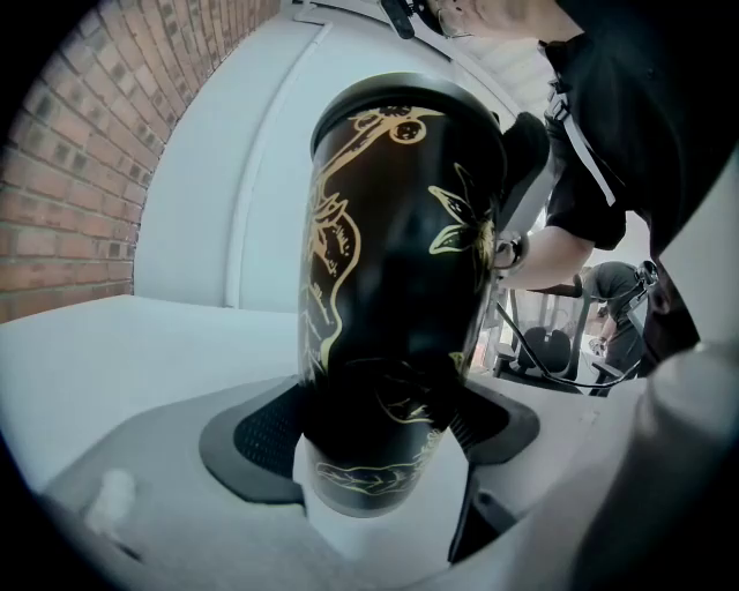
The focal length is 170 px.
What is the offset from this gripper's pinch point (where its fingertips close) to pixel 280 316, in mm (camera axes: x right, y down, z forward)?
(-254, 18, 325)

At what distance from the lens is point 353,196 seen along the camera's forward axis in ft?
0.193

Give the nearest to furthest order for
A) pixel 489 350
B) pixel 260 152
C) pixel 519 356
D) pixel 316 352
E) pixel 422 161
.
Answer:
pixel 422 161, pixel 316 352, pixel 260 152, pixel 519 356, pixel 489 350

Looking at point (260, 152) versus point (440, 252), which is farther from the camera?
point (260, 152)

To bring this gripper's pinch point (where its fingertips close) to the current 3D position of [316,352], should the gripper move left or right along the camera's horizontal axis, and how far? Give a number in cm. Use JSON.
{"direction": "left", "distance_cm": 3.2}

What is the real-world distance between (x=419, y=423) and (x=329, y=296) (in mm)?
71

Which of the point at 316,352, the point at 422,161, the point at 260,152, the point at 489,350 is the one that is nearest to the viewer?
the point at 422,161

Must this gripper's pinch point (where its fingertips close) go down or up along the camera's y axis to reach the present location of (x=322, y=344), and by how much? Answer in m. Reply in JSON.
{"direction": "up", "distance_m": 0.031}

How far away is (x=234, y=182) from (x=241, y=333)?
457 millimetres

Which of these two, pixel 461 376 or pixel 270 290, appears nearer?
pixel 461 376

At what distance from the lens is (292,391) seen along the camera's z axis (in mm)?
82

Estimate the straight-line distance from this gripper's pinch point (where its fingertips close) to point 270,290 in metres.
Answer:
0.501

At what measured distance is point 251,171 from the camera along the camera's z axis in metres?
0.408

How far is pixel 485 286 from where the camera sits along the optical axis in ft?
0.225

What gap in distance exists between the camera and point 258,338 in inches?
11.28

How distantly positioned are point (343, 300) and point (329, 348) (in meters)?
0.021

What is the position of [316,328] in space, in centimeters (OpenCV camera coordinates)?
(-2.3, 1.6, 7.2)

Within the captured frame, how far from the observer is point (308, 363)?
7.7 cm

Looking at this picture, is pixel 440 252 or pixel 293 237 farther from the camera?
pixel 293 237

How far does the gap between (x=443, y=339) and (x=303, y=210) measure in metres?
0.569

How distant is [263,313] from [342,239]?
0.473 meters

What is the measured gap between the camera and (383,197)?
0.183 ft

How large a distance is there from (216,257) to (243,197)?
195 millimetres

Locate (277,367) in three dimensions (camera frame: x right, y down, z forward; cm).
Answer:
(-13.4, 11.1, 22.0)

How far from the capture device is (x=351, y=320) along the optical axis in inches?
2.51

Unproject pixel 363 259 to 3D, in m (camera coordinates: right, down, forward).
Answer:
(-0.003, -0.011, 0.060)

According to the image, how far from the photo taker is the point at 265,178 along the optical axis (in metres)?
0.441
